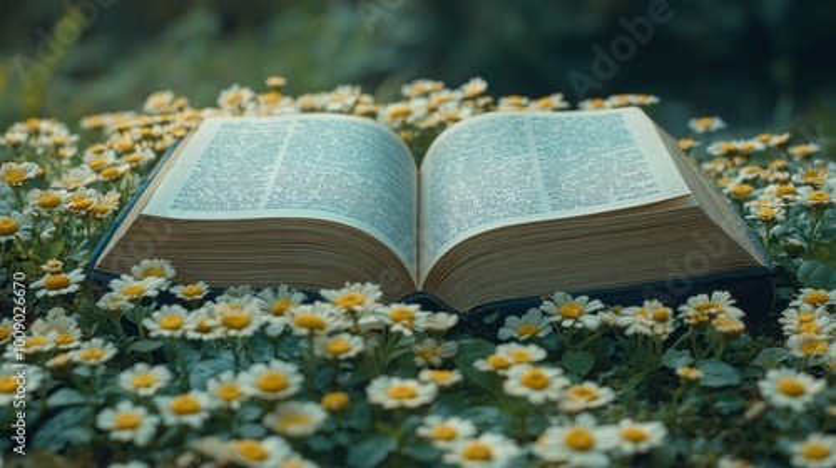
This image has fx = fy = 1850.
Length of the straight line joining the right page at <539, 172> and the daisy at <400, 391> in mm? 199 mm.
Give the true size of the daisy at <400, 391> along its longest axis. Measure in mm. 29 mm.
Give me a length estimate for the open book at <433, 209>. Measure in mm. 292 mm.
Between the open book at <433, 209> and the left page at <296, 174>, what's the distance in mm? 72 mm.
